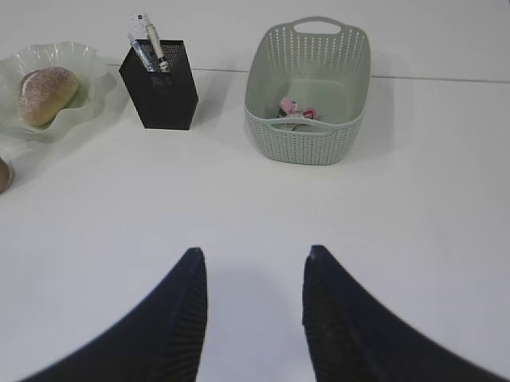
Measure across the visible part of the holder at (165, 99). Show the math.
Actual size ≈ 9.5 cm
Edge pixels: (131, 96), (193, 79)
Size in pixels = √((193 − 131)² + (96 − 79)²) = 64 px
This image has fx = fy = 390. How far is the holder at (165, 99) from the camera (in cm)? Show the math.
Depth = focal length × actual size ÷ size in pixels = 390 × 9.5 ÷ 64 = 57.9 cm
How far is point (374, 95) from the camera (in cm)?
60.7
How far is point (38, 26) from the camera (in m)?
0.818
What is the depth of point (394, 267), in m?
0.434
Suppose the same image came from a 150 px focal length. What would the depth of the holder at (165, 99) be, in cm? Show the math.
Depth = focal length × actual size ÷ size in pixels = 150 × 9.5 ÷ 64 = 22.3 cm
